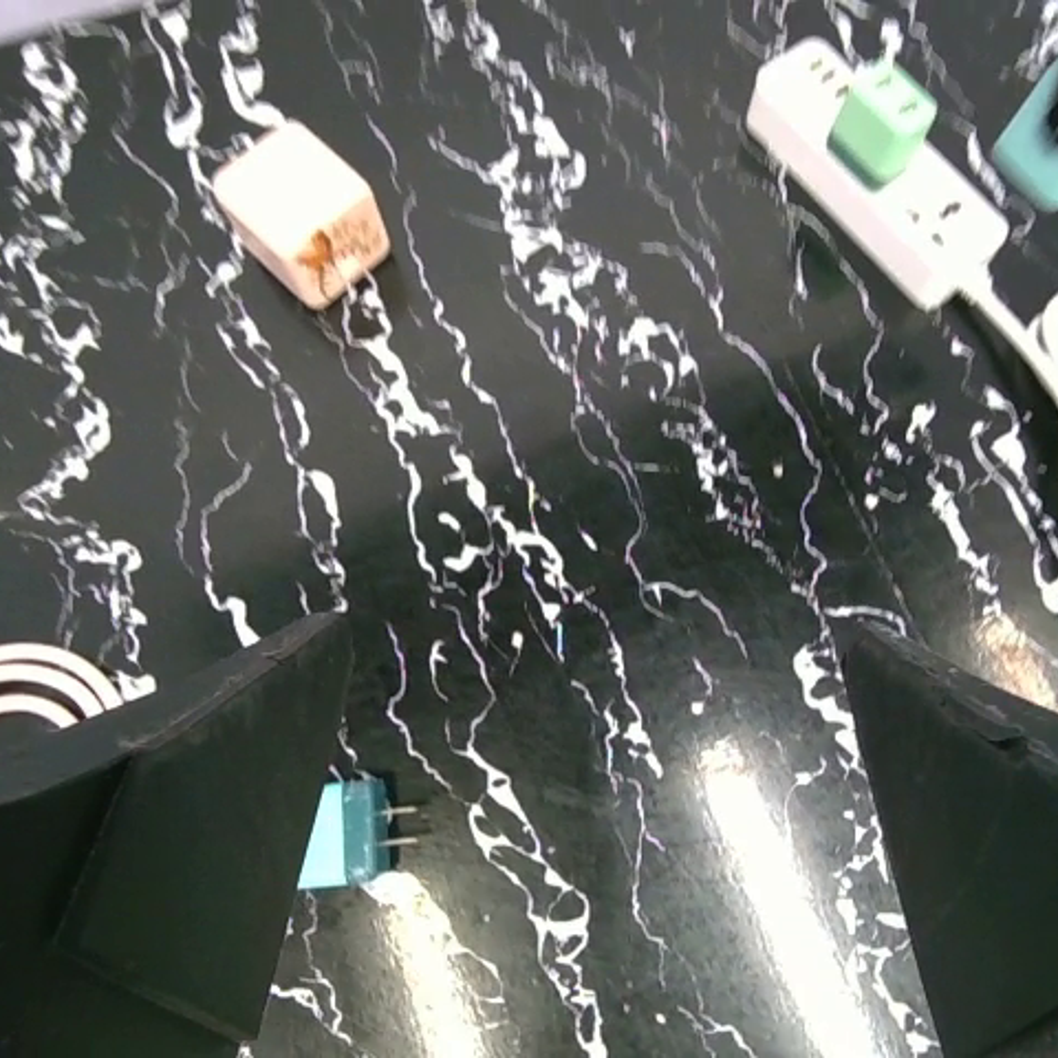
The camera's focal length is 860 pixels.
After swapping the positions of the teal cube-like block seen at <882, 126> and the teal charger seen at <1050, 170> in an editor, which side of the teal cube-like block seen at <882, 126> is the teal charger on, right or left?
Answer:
Left.
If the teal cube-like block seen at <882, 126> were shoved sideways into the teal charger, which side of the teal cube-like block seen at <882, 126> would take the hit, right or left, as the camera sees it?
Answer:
Right.
